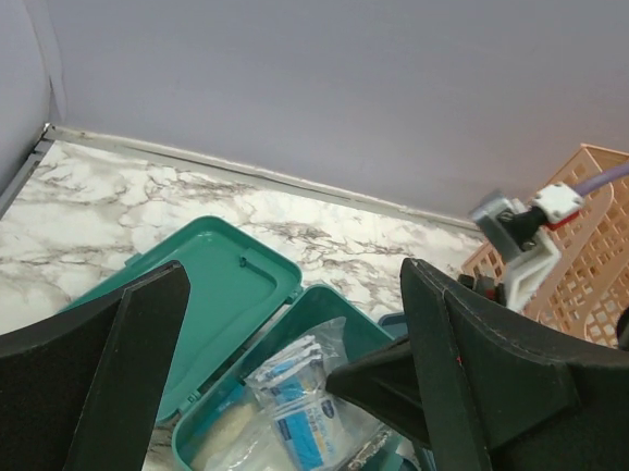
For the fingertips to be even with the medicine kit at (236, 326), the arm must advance 10.4 cm.
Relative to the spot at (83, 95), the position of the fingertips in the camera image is lower.
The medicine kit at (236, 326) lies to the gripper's left.
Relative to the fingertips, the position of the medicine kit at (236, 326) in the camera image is lower.
